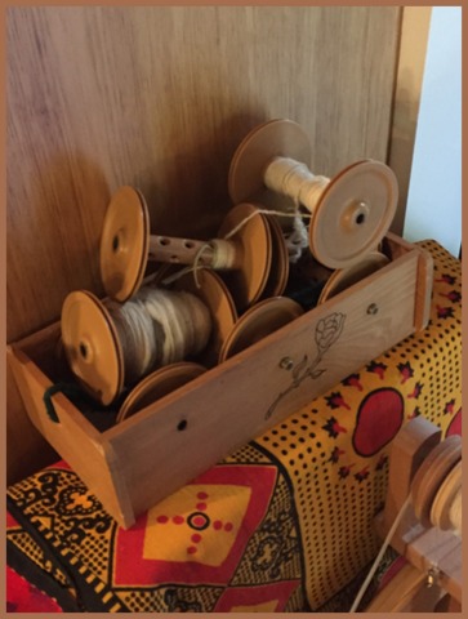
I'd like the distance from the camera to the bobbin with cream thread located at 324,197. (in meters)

0.90 m or so.

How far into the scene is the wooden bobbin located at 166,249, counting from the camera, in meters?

It's 0.95 m away.

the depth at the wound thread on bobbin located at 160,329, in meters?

The wound thread on bobbin located at 160,329 sits about 0.94 m away.

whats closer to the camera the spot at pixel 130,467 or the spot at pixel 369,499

The spot at pixel 130,467 is nearer the lens.

